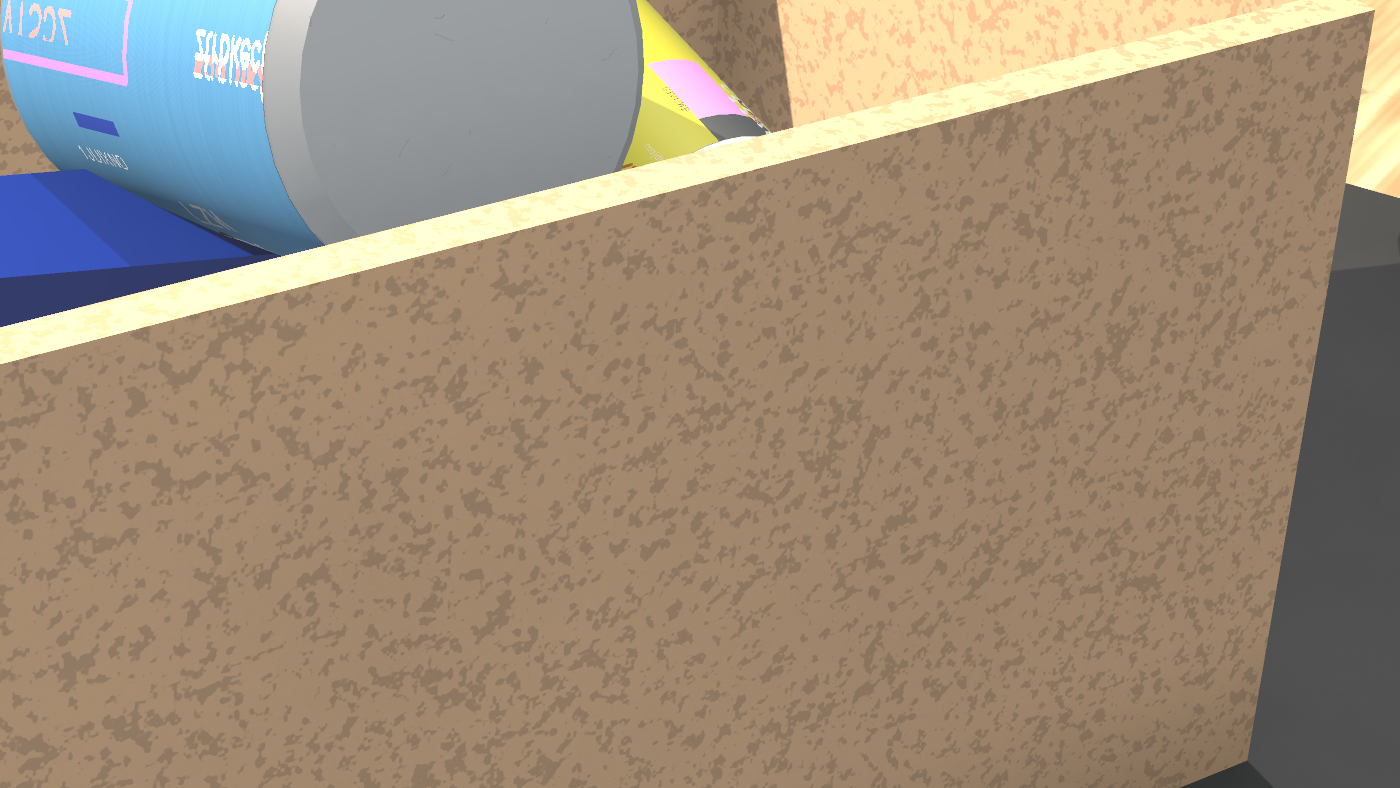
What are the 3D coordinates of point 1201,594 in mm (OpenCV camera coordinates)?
(99, 40, 667)

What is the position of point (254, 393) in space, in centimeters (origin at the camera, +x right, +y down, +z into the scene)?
(-6.7, 0.0, 50.8)

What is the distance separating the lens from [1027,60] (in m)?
0.690

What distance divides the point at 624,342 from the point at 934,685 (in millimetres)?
120

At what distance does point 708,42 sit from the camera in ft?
2.574

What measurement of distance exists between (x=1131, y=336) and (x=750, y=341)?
3.55 inches

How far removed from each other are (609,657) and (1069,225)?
0.111 m

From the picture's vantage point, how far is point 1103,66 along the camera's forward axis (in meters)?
0.589

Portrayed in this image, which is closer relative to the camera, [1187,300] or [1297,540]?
[1187,300]

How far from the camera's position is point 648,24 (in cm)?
66.7

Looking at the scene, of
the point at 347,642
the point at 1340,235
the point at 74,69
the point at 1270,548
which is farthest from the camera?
the point at 1340,235

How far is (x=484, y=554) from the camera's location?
551 millimetres

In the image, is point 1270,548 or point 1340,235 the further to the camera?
point 1340,235

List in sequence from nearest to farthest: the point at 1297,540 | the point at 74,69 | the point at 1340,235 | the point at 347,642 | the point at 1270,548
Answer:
the point at 347,642 < the point at 74,69 < the point at 1270,548 < the point at 1297,540 < the point at 1340,235

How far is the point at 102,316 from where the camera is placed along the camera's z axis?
49.3 cm

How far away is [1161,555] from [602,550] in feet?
0.453

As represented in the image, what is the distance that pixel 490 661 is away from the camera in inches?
22.15

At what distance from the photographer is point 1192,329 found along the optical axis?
62.8cm

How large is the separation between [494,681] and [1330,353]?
35.4 cm

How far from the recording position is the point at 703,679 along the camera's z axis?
595 mm

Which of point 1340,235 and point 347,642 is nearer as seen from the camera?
point 347,642

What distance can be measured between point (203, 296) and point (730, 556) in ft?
0.404

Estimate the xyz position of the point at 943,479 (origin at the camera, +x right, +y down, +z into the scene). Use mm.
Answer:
(44, 15, 607)
